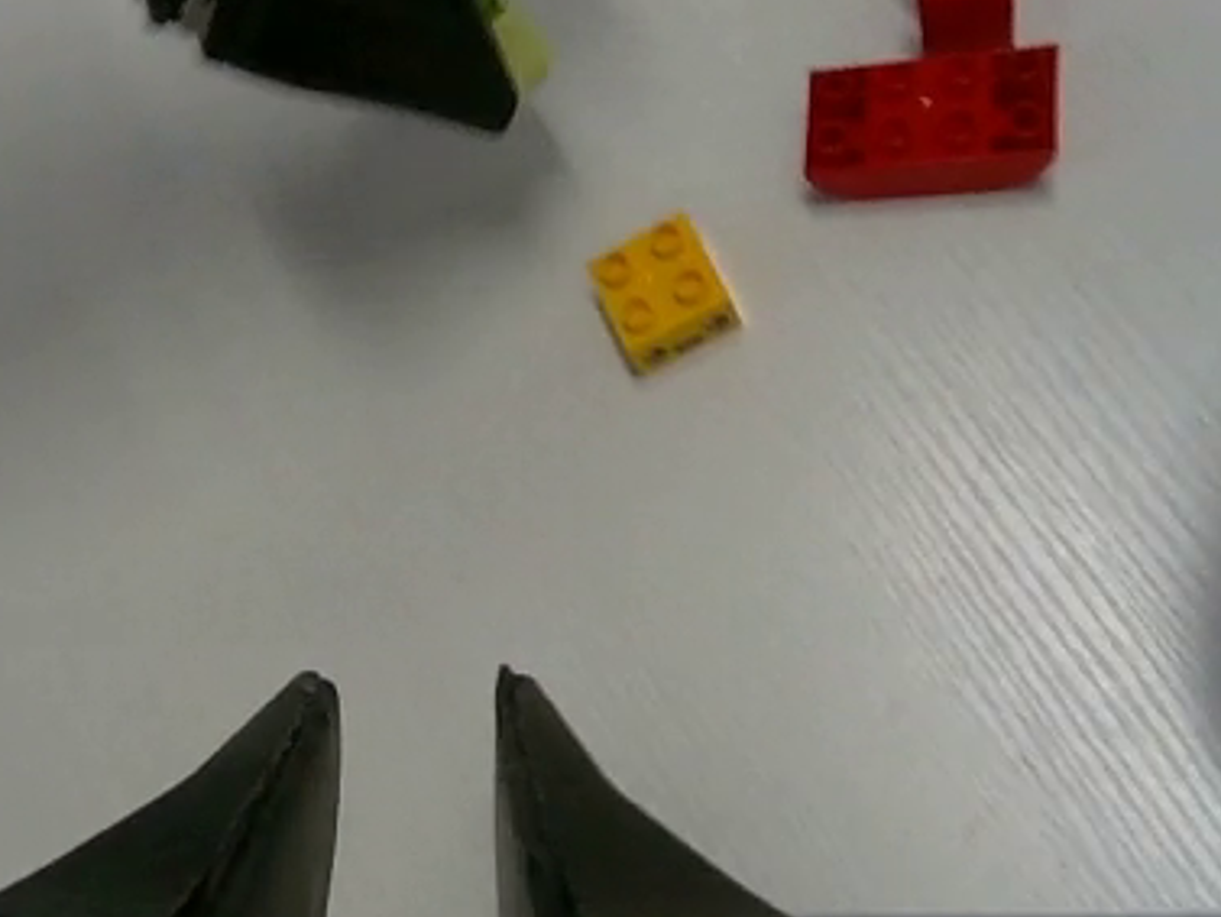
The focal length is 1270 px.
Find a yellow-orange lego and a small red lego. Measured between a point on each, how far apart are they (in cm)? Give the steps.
Yellow-orange lego: pixel (668, 302), depth ≈ 34.9 cm
Small red lego: pixel (947, 121), depth ≈ 32.9 cm
Difference in the image plane ≈ 8.2 cm
Depth difference = 34.9 - 32.9 = 2.0 cm
Straight-line distance = sqrt(difference in the image plane^2 + depth difference^2) = sqrt(8.2^2 + 2.0^2) = 8.4 cm
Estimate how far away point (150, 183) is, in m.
0.455
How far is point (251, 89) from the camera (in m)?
0.448
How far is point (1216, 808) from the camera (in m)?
0.290
